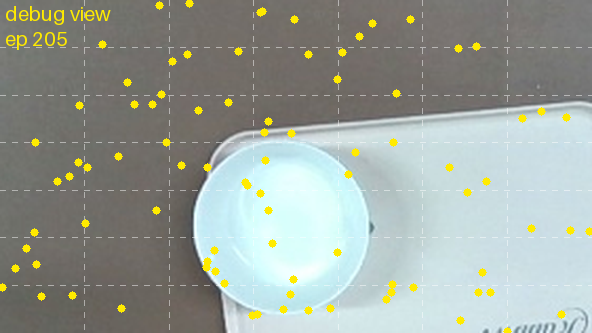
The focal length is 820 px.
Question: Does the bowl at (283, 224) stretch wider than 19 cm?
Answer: no

